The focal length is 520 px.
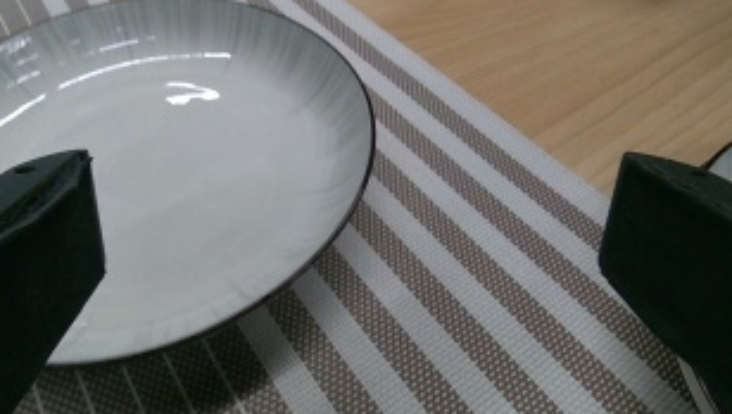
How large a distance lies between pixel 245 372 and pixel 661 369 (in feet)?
0.435

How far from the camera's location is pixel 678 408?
0.555 ft

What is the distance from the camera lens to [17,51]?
210mm

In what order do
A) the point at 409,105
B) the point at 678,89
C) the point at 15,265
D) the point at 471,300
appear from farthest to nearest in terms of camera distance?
1. the point at 678,89
2. the point at 409,105
3. the point at 471,300
4. the point at 15,265

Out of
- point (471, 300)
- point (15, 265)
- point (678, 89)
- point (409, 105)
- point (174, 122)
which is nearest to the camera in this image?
point (15, 265)

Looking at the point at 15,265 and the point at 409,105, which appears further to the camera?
the point at 409,105

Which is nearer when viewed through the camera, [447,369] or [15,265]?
[15,265]

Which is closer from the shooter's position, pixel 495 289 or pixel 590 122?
pixel 495 289

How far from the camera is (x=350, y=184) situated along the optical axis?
177 mm

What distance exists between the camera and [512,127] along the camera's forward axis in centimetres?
24.1

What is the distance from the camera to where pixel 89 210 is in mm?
83

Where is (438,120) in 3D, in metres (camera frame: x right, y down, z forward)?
(0.033, -0.040, 0.241)

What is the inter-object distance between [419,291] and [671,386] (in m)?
0.082

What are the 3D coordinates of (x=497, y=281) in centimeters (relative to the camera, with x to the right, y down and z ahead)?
(4.6, 2.6, 19.1)

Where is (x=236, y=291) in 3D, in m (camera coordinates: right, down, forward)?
(-0.042, 0.027, 0.163)

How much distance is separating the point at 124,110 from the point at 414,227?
0.138m

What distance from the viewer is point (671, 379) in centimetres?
17.5

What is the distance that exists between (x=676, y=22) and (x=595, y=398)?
0.781ft

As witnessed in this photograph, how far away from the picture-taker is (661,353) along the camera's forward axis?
18.0cm

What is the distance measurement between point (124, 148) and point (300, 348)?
4.54 inches

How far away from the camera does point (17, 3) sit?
27.9 cm

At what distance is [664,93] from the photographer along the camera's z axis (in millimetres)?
263

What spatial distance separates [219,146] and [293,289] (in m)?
0.075
